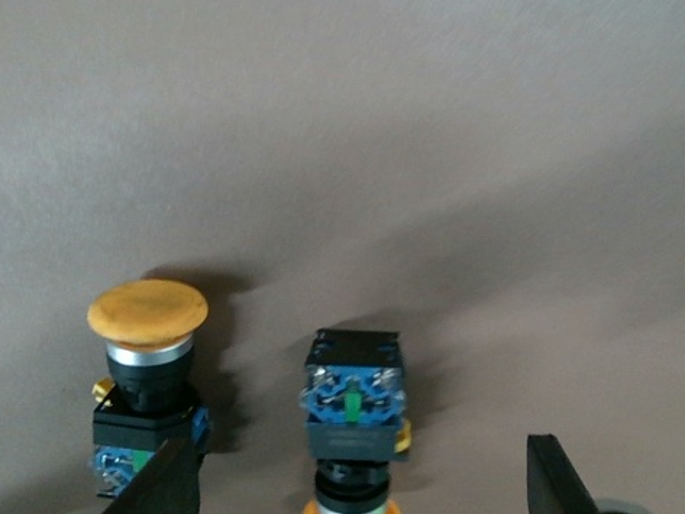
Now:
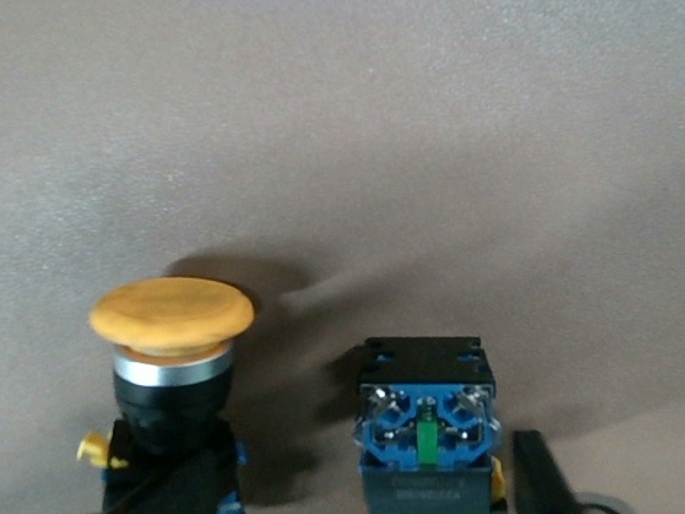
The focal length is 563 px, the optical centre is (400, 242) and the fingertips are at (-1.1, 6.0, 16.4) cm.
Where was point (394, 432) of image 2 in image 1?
[329, 399]
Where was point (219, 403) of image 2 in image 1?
[185, 372]
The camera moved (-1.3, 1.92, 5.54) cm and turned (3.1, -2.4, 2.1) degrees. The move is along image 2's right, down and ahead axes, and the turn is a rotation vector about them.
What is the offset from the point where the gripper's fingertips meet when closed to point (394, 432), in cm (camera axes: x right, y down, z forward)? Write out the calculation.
Same point in image 1: (329, 399)
Lens distortion: small
With the camera's turn undone = (329, 399) rotated by (-3.1, 2.4, -2.1) degrees = (358, 434)
Parallax in x = 358 - 394 = -36 px
Pixels from centre = 358 - 400 = -42 px
Depth = (focal length * move right - pixels from centre * move ahead) / parallax = (563 * (-1.3) - (-42) * 5.54) / (-36) = (-731.9 - (-232.68)) / (-36) = -499.22 / (-36) = 13.9 cm
Right of the camera = (x - centre x) * depth / focal length = (394 - 400) * 13.9 / 563 = -0.1 cm
Down from the camera = (y - centre y) * depth / focal length = (432 - 242) * 13.9 / 563 = 4.7 cm
Offset = (right, down, depth) - fingertips = (-0.1, 4.7, 13.9) - (-1.1, 6.0, 16.4) = (1.0, -1.3, -2.5) cm
Would closing now pinch that exact spot? maybe
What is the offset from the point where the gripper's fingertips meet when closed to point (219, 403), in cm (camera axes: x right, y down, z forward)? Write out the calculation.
Same point in image 1: (185, 372)
Lens distortion: small
With the camera's turn undone = (185, 372) rotated by (-3.1, 2.4, -2.1) degrees = (214, 410)
Parallax in y = 410 - 403 = 7 px, too small to triangulate
Depth by eye: about 14.5 cm
Right of the camera = (x - centre x) * depth / focal length = (219 - 400) * 14.5 / 563 = -4.7 cm
Down from the camera = (y - centre y) * depth / focal length = (403 - 242) * 14.5 / 563 = 4.1 cm
Offset = (right, down, depth) - fingertips = (-4.7, 4.1, 14.5) - (-1.1, 6.0, 16.4) = (-3.6, -1.9, -1.9) cm
Would closing now pinch that exact spot? no
